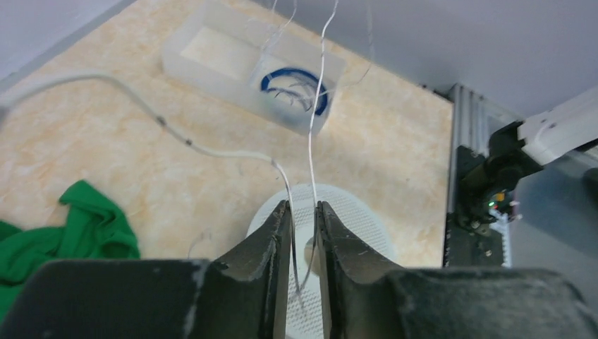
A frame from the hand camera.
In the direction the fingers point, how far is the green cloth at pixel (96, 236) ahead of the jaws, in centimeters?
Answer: 8.8 cm
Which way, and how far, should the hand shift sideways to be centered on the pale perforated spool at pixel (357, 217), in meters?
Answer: right: 0.074 m
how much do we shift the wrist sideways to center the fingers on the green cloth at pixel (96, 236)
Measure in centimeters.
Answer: left: 24.5 cm
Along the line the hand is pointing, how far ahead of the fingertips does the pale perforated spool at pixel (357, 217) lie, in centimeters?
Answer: 13.9 cm
